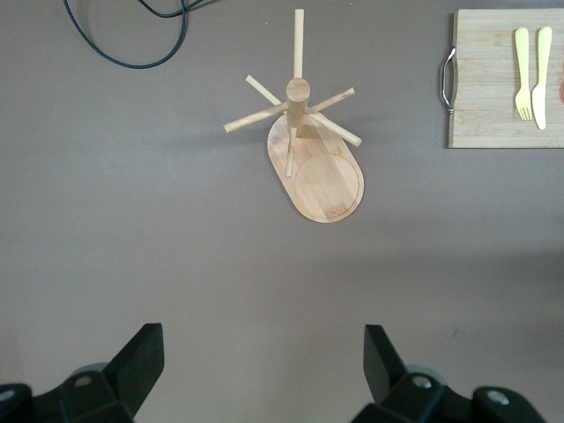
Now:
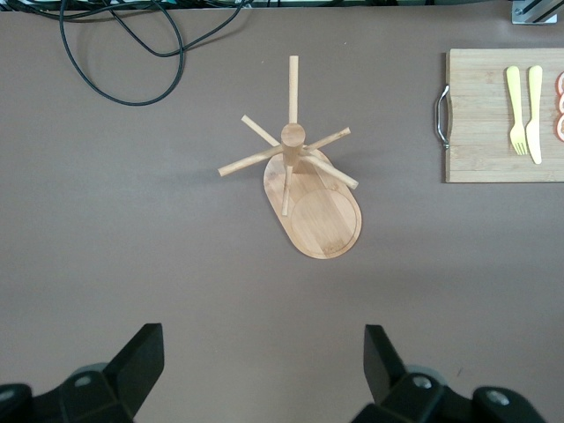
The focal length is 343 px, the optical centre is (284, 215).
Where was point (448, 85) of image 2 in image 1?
[454, 47]
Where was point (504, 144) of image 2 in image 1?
[509, 108]
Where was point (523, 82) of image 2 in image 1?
[532, 44]
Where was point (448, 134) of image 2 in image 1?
[452, 98]
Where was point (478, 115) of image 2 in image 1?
[484, 78]
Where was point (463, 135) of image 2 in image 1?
[468, 99]
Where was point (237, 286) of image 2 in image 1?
[241, 249]
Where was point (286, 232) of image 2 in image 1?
[290, 196]
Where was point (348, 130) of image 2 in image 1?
[352, 91]
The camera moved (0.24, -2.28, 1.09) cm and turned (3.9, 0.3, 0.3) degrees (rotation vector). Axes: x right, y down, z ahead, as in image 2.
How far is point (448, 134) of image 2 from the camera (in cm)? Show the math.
Same point in image 1: (452, 98)
Lens distortion: small
Corrected for the turn = (452, 98) rotated by (-3.9, -0.3, -0.3) degrees = (446, 123)
Shift in y = 123 − 134 = -11 px
Pixels from centre = 123 − 215 = -92 px
Depth = (focal length × move down − pixels from centre × move ahead) ÷ shift = (343 × (-2.28) − (-92) × 1.09) ÷ (-11) = (-782.04 − (-100.28)) ÷ (-11) = -681.76 ÷ (-11) = 62.0 cm
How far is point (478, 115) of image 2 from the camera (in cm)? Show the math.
Same point in image 1: (484, 78)
Lens distortion: small
Corrected for the turn = (484, 78) rotated by (-3.9, -0.3, -0.3) degrees = (476, 104)
Shift in y = 104 − 115 = -11 px
Pixels from centre = 104 − 215 = -111 px
Depth = (focal length × move down − pixels from centre × move ahead) ÷ shift = (343 × (-2.28) − (-111) × 1.09) ÷ (-11) = (-782.04 − (-120.99)) ÷ (-11) = -661.05 ÷ (-11) = 60.1 cm
